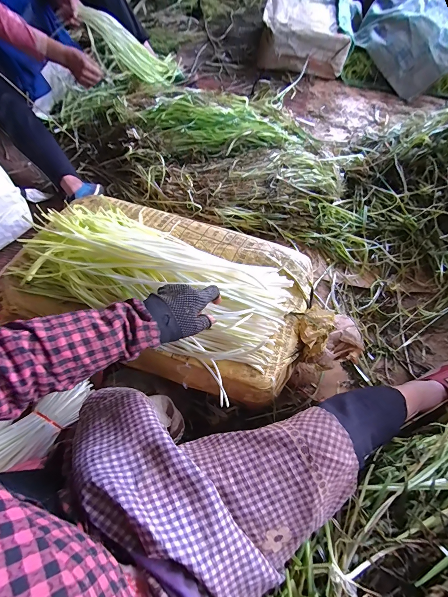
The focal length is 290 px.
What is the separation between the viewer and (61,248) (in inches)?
22.10

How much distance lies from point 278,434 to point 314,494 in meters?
0.078

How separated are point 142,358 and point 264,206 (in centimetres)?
57.1

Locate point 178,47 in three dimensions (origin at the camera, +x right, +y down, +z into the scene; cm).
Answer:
(-20.7, -115.5, 148.7)

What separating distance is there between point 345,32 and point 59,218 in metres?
1.336

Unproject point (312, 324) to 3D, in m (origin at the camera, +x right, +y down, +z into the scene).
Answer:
(0.179, 0.059, 0.567)

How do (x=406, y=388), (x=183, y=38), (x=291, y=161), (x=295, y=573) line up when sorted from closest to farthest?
(x=295, y=573) < (x=406, y=388) < (x=291, y=161) < (x=183, y=38)

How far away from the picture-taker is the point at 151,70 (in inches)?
46.11

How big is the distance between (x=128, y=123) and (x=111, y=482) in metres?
1.083

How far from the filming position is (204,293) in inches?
17.34

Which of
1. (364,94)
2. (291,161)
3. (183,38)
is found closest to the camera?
(291,161)

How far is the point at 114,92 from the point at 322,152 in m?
0.843

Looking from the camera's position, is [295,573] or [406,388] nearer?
[295,573]

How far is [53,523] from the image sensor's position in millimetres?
215

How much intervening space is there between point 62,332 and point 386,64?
5.376 feet

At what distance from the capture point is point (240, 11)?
65.73 inches

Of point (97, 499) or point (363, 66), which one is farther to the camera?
point (363, 66)

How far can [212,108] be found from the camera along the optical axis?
99.7 cm

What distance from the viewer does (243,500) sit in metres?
0.306

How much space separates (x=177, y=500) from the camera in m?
0.290

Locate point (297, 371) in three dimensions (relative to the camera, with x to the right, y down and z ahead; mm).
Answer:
(178, 184, 666)

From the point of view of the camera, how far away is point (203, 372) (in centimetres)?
53.8
